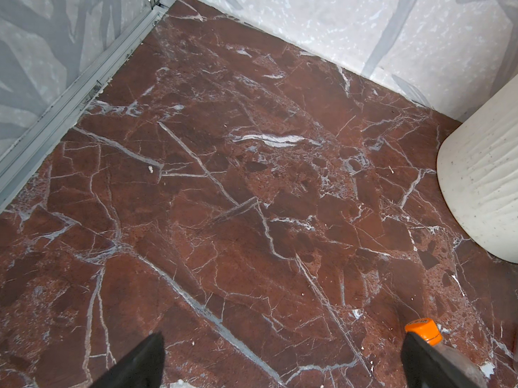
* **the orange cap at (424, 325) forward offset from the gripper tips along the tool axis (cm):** 10.5
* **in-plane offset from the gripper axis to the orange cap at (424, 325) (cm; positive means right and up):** +14.6, -11.7
